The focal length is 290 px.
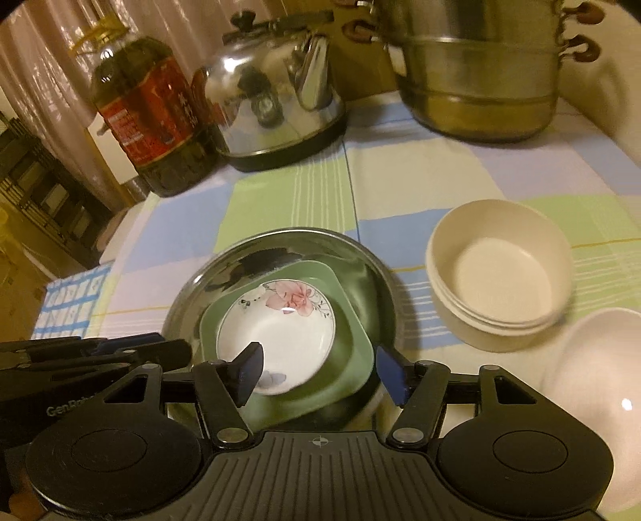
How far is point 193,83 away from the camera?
358 mm

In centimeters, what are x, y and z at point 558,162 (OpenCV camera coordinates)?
(31.6, -15.1, 27.8)

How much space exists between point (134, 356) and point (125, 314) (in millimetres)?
242

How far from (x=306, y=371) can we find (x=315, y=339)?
0.029 metres

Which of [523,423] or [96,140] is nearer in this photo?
[523,423]

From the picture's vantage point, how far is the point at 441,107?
1.055 ft

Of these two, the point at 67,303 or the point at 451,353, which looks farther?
the point at 67,303

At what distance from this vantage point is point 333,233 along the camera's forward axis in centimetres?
27.1

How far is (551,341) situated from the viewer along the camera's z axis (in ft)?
0.586

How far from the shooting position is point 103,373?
110 mm

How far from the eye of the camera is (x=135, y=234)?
44.5cm

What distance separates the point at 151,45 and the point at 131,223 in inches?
42.94

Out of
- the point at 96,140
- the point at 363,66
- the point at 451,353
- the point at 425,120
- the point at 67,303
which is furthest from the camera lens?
the point at 96,140

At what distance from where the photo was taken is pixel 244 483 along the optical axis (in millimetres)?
42

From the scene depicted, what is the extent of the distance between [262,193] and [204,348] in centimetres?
23.1

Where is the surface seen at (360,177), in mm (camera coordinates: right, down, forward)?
(51, -124, 356)

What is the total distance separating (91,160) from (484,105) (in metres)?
2.113

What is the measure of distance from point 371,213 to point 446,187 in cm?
9.5

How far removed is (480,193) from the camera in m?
0.287

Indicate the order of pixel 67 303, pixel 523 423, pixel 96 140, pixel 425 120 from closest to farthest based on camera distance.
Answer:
pixel 523 423, pixel 425 120, pixel 67 303, pixel 96 140

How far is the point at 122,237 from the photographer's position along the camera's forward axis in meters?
1.134

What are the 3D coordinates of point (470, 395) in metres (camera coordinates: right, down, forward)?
(0.047, 0.037, 0.079)

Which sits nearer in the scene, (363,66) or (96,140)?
(363,66)
